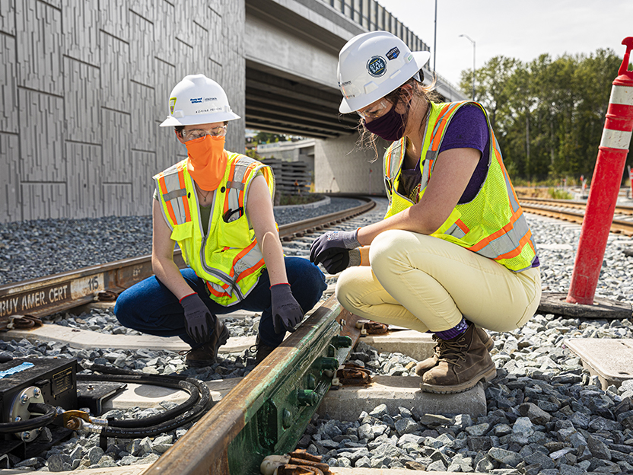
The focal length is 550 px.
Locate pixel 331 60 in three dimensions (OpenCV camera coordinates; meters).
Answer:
(0.65, -7.84, 24.23)

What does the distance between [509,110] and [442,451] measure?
70.7 metres

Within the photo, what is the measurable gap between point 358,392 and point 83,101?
10.2 metres

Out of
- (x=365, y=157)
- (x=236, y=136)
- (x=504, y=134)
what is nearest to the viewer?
(x=236, y=136)

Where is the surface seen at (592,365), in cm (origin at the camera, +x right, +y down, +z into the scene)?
(127, 59, 256)

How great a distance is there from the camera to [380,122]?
7.74 feet

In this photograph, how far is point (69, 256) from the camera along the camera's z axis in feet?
20.9

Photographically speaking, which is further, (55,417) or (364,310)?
(364,310)

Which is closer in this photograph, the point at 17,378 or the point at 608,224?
the point at 17,378

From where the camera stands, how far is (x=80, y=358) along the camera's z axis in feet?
9.73

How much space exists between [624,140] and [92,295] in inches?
161

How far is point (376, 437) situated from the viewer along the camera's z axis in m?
1.96

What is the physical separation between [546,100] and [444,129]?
69403 millimetres

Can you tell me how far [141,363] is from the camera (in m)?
2.88

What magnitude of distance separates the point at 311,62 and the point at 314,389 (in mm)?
21866

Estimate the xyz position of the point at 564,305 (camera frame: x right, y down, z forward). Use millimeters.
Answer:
(1678, 460, 3738)

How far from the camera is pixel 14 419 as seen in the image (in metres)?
1.82

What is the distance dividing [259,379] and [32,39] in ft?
32.0

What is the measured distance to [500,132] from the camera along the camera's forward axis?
70.2 meters

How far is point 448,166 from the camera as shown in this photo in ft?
7.01

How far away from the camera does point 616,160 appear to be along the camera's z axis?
12.1 feet

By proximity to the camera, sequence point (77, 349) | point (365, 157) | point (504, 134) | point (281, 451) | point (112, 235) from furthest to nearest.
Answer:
1. point (504, 134)
2. point (365, 157)
3. point (112, 235)
4. point (77, 349)
5. point (281, 451)
